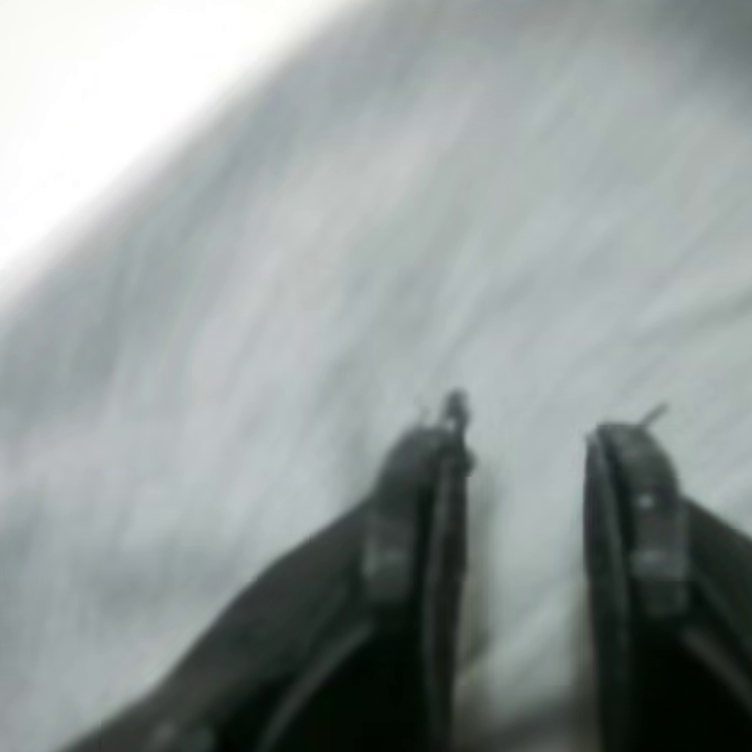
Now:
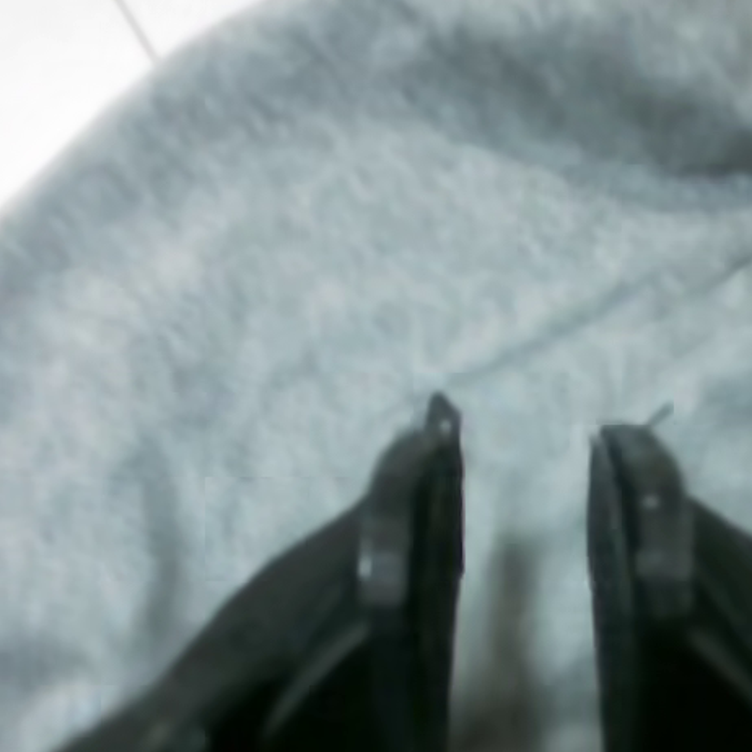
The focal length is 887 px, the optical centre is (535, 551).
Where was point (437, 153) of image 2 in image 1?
[663, 93]
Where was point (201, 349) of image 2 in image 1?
[408, 267]
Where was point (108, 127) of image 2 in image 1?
[338, 20]
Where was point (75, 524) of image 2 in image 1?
[267, 434]
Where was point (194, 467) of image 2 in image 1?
[391, 389]
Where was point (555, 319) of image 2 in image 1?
out of view
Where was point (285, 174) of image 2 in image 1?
[510, 95]
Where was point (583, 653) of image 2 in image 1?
out of view
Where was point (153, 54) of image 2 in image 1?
out of view
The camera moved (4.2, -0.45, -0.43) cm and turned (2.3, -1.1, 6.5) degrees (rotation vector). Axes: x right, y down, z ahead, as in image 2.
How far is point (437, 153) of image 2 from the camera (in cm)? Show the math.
Same point in image 1: (663, 93)
Lens distortion: small
With the camera's turn undone = (663, 93) rotated by (-2.3, 1.1, -6.5) degrees = (628, 124)
Disparity in x = 628 − 437 = 191 px
Pixels from centre = 628 − 535 = 93 px
Depth = (focal length × move right − pixels from centre × move ahead) / disparity = (887 × 4.2 − 93 × (-0.43)) / 191 = (3725.4 − (-39.99)) / 191 = 3765.39 / 191 = 19.7 cm
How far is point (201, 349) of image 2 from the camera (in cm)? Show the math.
Same point in image 1: (408, 267)
Lens distortion: small
With the camera's turn undone = (408, 267) rotated by (-2.3, 1.1, -6.5) degrees = (398, 321)
Disparity in x = 398 − 201 = 197 px
Pixels from centre = 398 − 535 = -137 px
Depth = (focal length × move right − pixels from centre × move ahead) / disparity = (887 × 4.2 − (-137) × (-0.43)) / 197 = (3725.4 − 58.91) / 197 = 3666.49 / 197 = 18.6 cm
